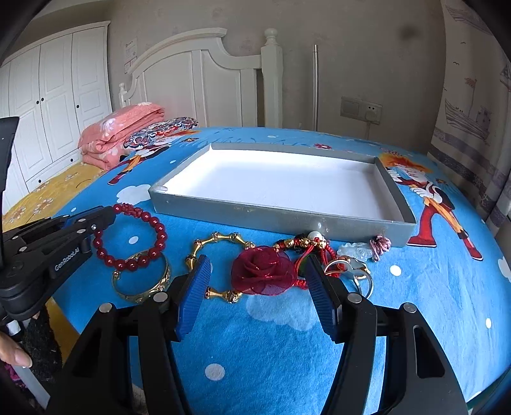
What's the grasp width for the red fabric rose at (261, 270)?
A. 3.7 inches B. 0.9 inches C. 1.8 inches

C.

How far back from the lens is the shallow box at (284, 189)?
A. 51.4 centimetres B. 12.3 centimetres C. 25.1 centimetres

C.

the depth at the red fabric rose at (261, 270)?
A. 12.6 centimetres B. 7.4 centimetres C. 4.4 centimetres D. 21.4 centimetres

A.

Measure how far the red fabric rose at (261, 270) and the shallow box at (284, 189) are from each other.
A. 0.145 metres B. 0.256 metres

A.

